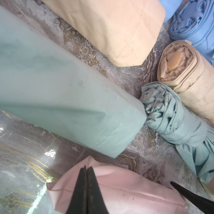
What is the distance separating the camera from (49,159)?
0.127 metres

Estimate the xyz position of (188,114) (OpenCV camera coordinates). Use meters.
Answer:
(0.102, 0.009, 0.174)

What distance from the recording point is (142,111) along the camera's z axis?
13.4 cm

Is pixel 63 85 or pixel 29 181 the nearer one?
pixel 63 85

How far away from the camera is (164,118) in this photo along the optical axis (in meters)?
0.152

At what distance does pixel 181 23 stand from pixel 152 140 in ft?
0.512

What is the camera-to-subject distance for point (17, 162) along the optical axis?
0.111 metres

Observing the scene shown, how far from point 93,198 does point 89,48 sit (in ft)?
0.421

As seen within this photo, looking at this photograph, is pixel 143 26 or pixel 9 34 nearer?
pixel 9 34

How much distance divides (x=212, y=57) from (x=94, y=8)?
0.574 ft

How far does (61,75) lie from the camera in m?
0.079

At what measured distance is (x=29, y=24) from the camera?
101mm

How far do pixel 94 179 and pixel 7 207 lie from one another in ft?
0.373

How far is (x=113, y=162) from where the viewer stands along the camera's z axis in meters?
0.172

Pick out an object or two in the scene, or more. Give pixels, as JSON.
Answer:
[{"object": "pink sleeve", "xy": [112, 187]}]

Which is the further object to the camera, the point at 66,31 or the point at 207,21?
the point at 207,21

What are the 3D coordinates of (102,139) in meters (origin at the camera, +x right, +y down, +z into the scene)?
(-0.005, 0.028, 0.113)

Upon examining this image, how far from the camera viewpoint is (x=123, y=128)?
0.118 m
